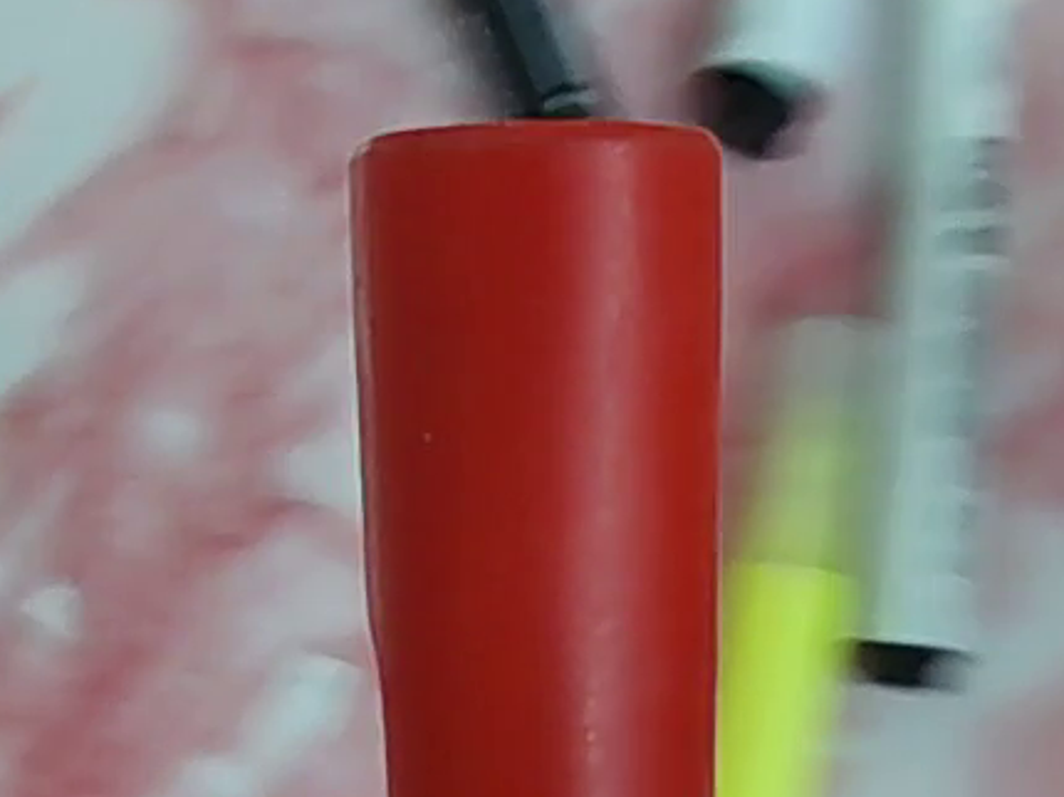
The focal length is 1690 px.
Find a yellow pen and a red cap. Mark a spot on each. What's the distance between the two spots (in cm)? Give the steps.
Yellow pen: pixel (795, 550), depth ≈ 22.5 cm
Red cap: pixel (533, 268), depth ≈ 6.8 cm
Offset in the image plane ≈ 3.4 cm
Depth offset = 22.5 - 6.8 = 15.7 cm
Total distance = sqrt(offset in the image plane^2 + depth offset^2) = sqrt(3.4^2 + 15.7^2) = 16.1 cm
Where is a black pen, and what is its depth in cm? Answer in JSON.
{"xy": [785, 13], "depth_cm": 22.9}
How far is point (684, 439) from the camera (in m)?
0.072
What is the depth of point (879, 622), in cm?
22.4
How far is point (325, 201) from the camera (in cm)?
23.2
